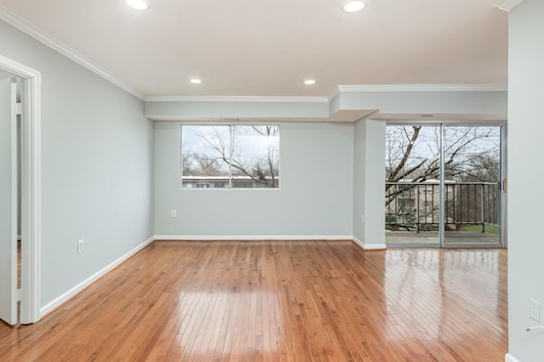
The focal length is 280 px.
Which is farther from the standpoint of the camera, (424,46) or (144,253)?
(144,253)

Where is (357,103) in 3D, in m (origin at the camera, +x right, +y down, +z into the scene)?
(1.16, -1.07, 3.88)

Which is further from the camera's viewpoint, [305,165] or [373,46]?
[305,165]

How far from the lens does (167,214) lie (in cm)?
493

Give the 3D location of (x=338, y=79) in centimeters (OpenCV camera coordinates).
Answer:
(83, -128, 352)

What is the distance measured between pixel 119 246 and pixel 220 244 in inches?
61.5

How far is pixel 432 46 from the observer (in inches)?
102

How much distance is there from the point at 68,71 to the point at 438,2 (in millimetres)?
3143

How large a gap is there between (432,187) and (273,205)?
8.74ft

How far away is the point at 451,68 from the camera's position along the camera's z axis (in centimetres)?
320

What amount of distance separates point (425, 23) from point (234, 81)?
2173mm

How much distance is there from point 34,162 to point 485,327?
3886 millimetres

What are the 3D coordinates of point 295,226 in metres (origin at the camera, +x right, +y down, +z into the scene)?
(0.39, 0.79, 5.02)

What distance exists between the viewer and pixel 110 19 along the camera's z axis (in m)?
2.03

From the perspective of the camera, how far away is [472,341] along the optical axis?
2.20m

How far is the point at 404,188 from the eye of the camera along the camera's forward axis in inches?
191

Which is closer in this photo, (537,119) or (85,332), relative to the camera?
(537,119)

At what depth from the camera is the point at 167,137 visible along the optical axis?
4.86 metres

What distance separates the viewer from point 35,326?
2.23 m

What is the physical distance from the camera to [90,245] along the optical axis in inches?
120

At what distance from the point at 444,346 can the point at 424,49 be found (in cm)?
249

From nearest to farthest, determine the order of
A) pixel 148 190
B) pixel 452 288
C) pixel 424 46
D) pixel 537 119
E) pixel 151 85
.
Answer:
pixel 537 119 → pixel 424 46 → pixel 452 288 → pixel 151 85 → pixel 148 190

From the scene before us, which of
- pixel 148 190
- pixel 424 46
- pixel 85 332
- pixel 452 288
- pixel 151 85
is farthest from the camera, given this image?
pixel 148 190
